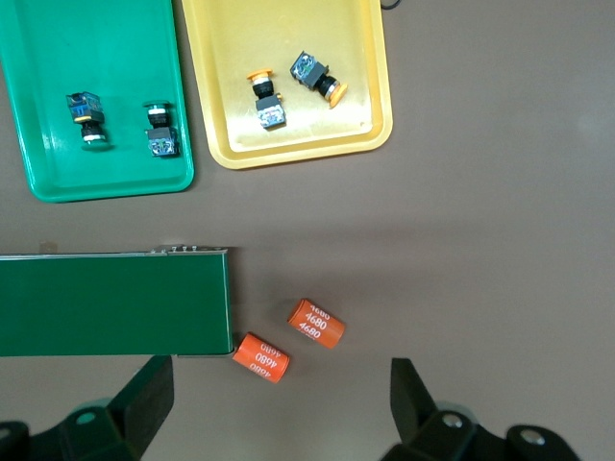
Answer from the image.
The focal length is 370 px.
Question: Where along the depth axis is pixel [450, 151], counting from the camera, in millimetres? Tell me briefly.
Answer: Somewhere near 552 mm.

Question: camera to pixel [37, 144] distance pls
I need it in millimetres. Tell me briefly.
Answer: 559 mm from the camera.

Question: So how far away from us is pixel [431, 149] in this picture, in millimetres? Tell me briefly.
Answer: Roughly 552 mm.

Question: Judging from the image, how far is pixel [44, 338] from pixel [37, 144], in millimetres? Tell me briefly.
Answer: Roughly 292 mm in a straight line.

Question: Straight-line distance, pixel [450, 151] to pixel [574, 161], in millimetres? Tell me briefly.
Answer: Roughly 186 mm in a straight line.

